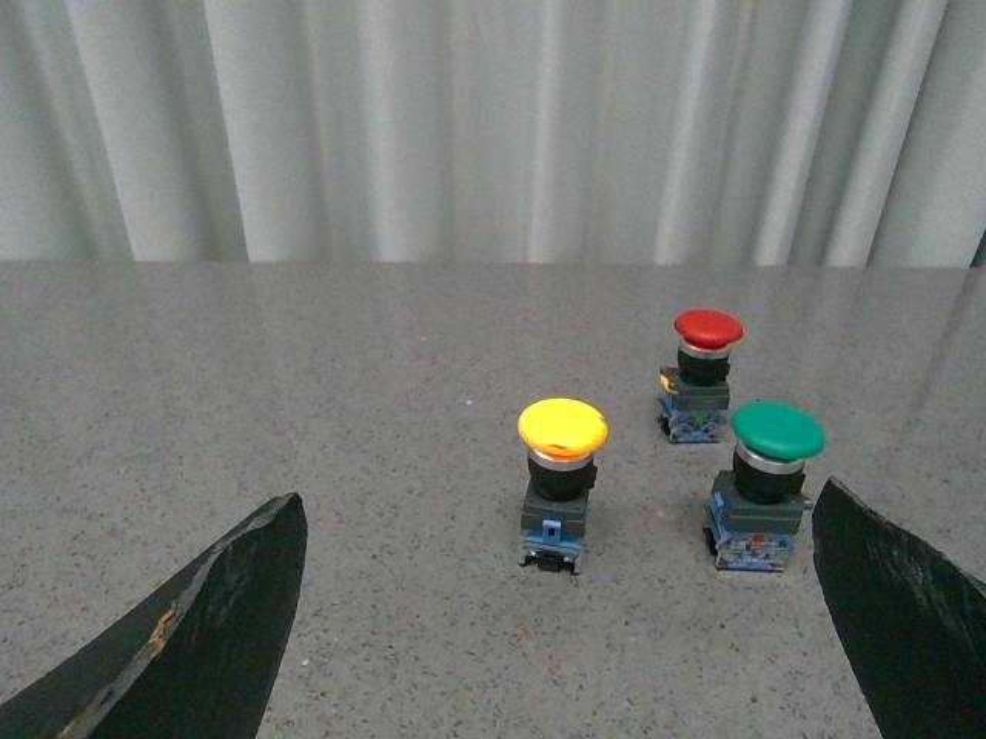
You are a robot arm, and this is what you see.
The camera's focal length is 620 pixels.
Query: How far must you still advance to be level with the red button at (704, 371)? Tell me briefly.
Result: Approximately 23.2 centimeters.
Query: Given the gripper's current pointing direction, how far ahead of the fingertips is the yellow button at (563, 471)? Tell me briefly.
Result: 12.8 centimeters ahead.
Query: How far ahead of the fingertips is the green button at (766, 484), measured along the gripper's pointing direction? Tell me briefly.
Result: About 13.1 centimeters along the axis.
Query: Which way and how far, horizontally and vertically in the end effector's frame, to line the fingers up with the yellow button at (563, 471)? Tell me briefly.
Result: Go 2.1 centimeters to the right and 9.5 centimeters down.
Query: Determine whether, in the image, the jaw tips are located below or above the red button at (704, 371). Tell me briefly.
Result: The jaw tips appear below the red button at (704, 371) in the image.
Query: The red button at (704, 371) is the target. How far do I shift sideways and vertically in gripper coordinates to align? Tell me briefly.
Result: Go 11.4 centimeters to the right and 10.5 centimeters down.
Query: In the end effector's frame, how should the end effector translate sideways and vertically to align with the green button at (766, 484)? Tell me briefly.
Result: Go 11.1 centimeters to the right and 10.4 centimeters down.
